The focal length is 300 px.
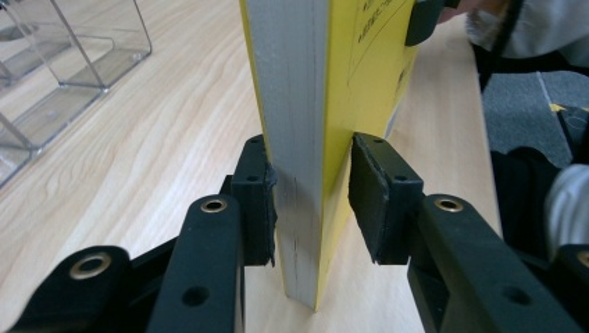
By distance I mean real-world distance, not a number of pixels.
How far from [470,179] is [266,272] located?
5.66 inches

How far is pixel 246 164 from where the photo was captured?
0.287 ft

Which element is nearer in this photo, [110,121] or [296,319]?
[296,319]

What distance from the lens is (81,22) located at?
26.2cm

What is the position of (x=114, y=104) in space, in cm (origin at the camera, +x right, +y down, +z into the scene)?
(-15.6, -5.4, 26.0)

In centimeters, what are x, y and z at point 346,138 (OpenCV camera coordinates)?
(1.6, -0.9, 9.2)

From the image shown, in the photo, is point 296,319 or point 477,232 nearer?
point 477,232

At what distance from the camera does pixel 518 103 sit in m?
1.317

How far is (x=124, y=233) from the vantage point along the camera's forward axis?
177 mm

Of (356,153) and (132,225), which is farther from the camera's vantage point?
(132,225)

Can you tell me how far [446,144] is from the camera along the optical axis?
8.58 inches

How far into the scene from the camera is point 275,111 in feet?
0.232

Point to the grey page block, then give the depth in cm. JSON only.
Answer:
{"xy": [299, 104], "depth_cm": 6.7}

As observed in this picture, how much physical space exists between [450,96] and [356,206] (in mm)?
208

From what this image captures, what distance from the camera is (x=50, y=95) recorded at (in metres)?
0.270

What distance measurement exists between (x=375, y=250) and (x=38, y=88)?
342mm

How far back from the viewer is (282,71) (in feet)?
0.207

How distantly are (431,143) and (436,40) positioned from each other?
163 mm
